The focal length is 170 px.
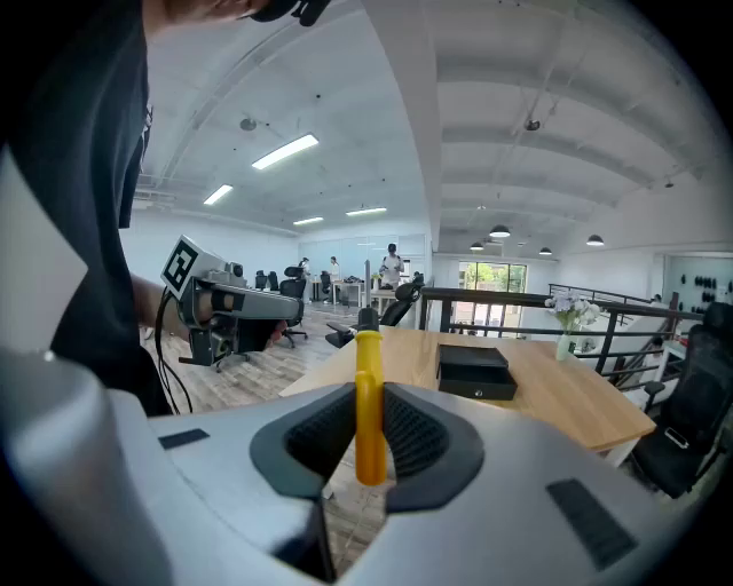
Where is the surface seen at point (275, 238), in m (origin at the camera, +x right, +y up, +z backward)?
(-3.287, 2.025, -5.481)

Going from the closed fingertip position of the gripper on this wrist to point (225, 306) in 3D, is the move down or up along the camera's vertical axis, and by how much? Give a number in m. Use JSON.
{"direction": "up", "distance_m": 0.041}

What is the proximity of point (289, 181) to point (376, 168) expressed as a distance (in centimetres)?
231.4

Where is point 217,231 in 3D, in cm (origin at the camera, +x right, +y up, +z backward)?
(-430.6, 182.8, -379.6)

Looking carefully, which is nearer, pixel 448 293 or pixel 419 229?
pixel 448 293

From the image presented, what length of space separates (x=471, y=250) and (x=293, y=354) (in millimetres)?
6987

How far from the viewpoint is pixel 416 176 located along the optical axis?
152.35 inches

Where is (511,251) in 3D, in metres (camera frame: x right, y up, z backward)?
(5.313, 1.678, -5.266)

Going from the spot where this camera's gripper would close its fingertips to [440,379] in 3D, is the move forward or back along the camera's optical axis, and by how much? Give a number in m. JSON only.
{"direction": "forward", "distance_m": 0.356}

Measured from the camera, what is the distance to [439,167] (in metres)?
1.40

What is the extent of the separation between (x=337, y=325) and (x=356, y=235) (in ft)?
16.12

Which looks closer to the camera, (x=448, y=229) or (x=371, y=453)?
(x=371, y=453)

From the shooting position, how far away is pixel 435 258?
6.59 metres

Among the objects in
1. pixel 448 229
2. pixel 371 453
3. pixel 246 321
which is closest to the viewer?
pixel 371 453

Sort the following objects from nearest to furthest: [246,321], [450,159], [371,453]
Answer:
[371,453] → [246,321] → [450,159]

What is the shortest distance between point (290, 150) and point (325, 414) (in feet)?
9.66

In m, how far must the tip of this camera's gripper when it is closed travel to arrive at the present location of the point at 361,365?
0.009

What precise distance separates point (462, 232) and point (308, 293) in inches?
249.58

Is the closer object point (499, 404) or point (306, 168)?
point (499, 404)

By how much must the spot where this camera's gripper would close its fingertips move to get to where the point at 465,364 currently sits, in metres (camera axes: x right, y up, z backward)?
(0.332, -0.178, -0.409)

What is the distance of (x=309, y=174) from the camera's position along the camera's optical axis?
3727 millimetres

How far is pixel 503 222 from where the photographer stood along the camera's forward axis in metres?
4.88

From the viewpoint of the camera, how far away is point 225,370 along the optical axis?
5.339ft

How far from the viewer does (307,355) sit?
2285 mm

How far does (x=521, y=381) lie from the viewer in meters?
0.46

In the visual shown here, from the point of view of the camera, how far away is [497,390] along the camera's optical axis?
1.308 ft

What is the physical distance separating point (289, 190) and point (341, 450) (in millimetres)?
5788
